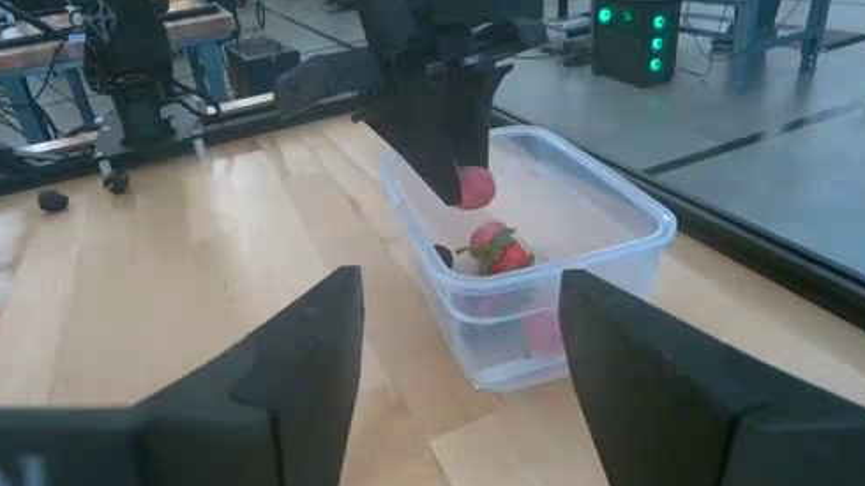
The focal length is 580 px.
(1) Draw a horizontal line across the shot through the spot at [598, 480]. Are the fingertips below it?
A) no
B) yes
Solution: A
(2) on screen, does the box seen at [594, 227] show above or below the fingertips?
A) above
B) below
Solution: A
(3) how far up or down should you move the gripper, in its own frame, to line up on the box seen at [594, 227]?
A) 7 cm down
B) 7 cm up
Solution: A
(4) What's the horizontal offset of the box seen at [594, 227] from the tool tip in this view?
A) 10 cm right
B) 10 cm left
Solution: A
